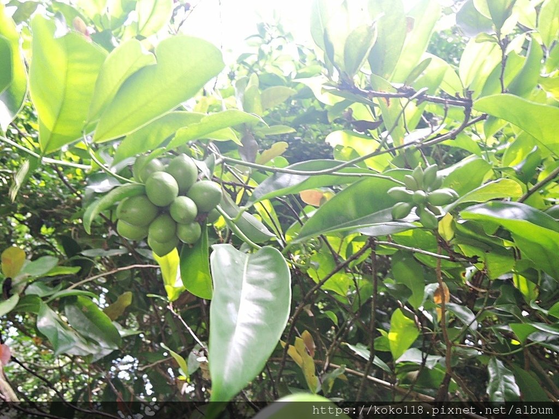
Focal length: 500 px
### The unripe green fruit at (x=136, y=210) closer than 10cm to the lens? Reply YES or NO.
NO.

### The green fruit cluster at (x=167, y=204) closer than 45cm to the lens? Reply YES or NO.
YES.

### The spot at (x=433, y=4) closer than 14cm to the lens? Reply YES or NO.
NO.

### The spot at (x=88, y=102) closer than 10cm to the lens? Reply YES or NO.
NO.

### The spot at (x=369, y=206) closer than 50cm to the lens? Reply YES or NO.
YES.

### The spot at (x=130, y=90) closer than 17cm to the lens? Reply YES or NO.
NO.

